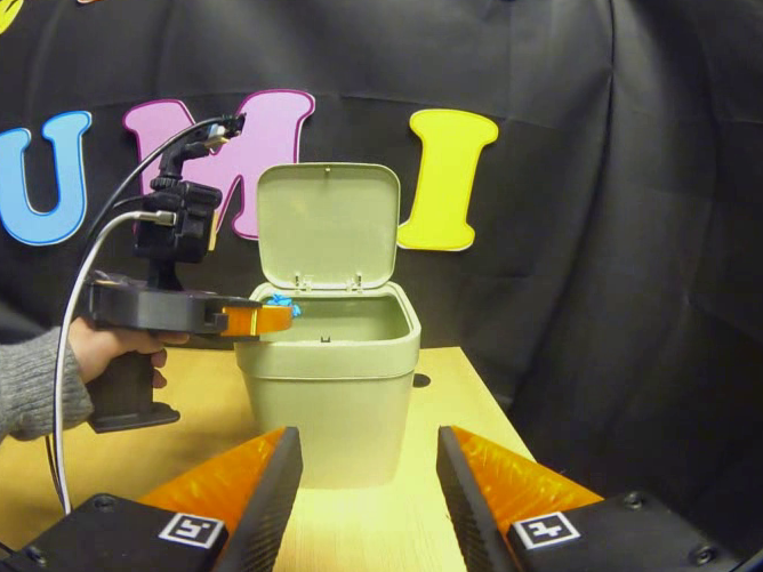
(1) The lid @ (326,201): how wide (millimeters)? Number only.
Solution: 188
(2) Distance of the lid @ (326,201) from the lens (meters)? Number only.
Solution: 0.47
